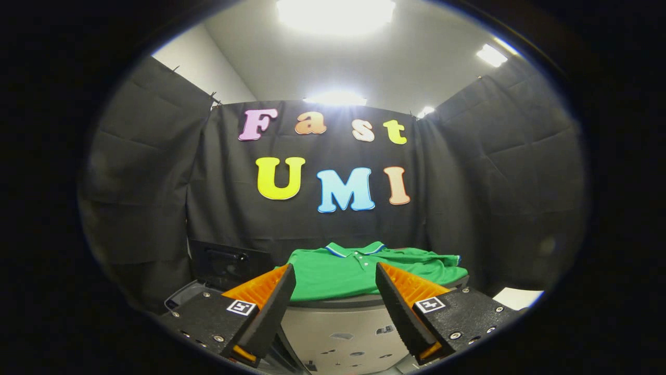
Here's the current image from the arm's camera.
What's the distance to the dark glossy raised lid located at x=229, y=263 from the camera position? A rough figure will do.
Roughly 44cm.
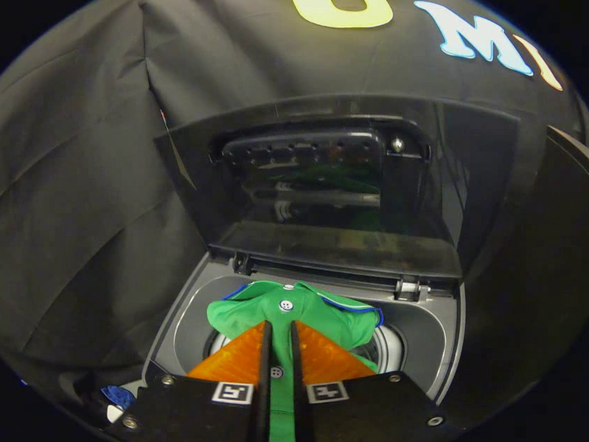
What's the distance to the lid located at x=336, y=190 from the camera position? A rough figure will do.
Roughly 21cm.
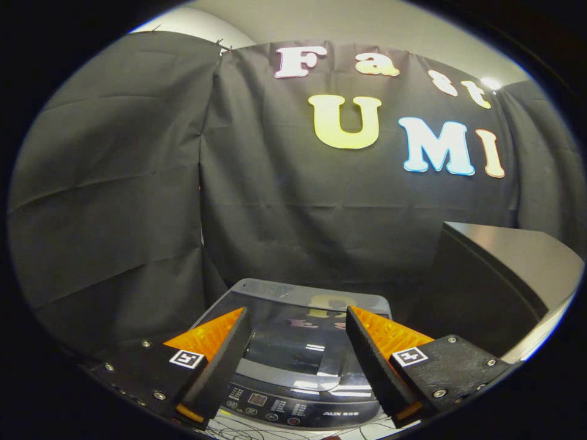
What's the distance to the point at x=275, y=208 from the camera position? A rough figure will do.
Roughly 81cm.
